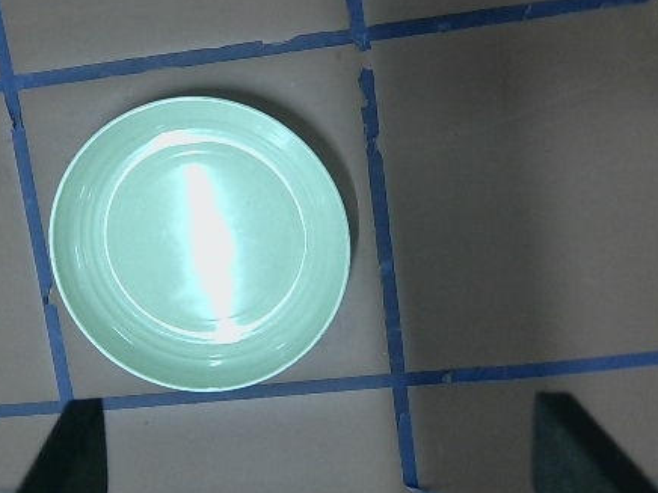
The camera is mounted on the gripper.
### Would the green plate @ (199, 241) remain out ahead of the end effector after it moves 20 cm forward? Yes or no?
Yes

### Relative to my gripper, is the green plate @ (199, 241) on the left or the right? Reply in plain English.
I'm going with left.

